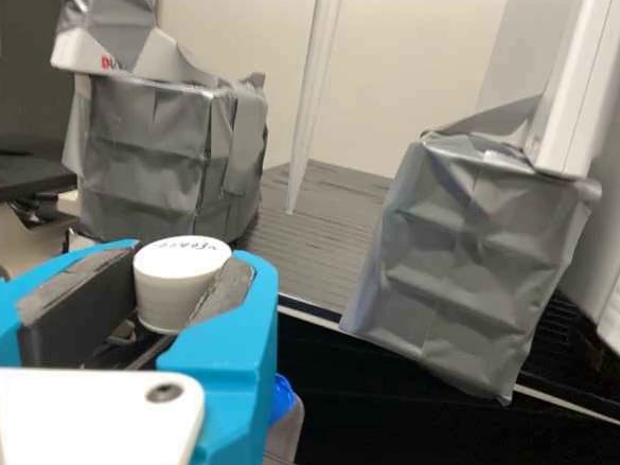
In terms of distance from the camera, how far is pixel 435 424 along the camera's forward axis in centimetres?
45.1

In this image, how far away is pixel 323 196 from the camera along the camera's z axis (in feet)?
1.842

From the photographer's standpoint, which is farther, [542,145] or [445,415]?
[445,415]

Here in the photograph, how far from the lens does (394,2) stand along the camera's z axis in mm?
719

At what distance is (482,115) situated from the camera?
0.861ft

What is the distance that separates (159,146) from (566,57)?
0.224 metres

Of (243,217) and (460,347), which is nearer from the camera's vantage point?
(460,347)

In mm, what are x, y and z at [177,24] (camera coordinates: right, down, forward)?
(-247, -389, 868)

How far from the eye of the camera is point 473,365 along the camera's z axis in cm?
23.7

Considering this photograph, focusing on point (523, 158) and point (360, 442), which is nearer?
point (523, 158)

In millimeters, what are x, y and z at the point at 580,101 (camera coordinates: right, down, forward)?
(111, -54, 190)

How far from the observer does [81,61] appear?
274 mm

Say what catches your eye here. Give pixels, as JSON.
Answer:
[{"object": "small round white cap", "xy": [181, 271]}]

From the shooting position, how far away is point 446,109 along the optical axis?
0.727 m

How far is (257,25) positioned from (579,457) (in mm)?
762

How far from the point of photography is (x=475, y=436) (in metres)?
0.448

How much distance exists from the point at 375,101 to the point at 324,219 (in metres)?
0.373

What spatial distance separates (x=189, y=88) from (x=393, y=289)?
6.81 inches
